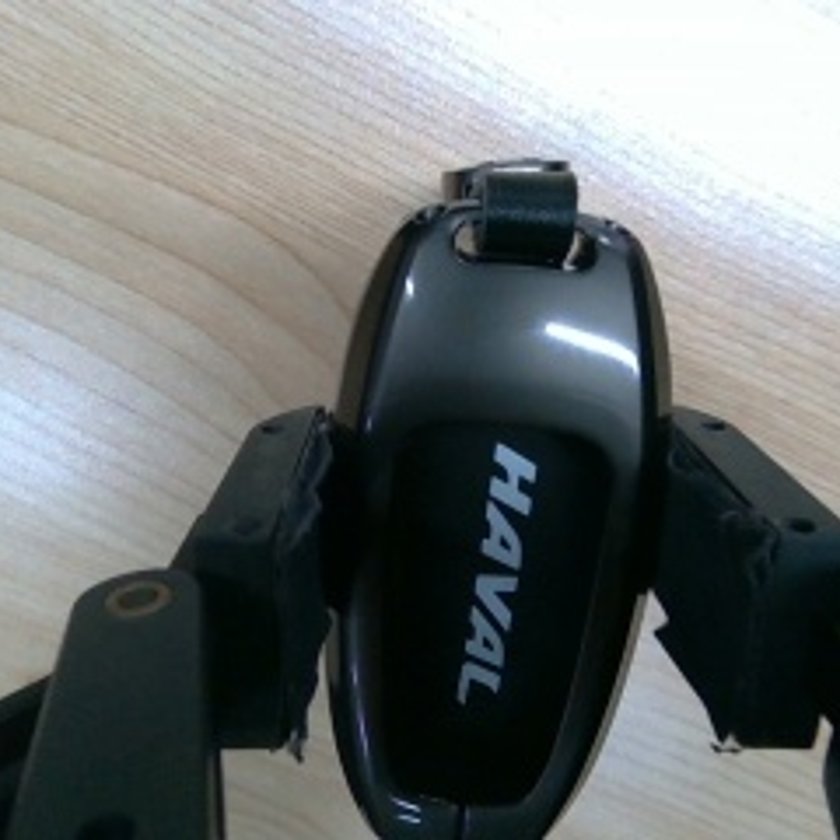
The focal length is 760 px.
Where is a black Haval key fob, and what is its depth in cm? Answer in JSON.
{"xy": [505, 376], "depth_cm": 8.5}
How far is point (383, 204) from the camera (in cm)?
16.0
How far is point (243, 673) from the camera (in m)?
0.075
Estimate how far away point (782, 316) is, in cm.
15.9
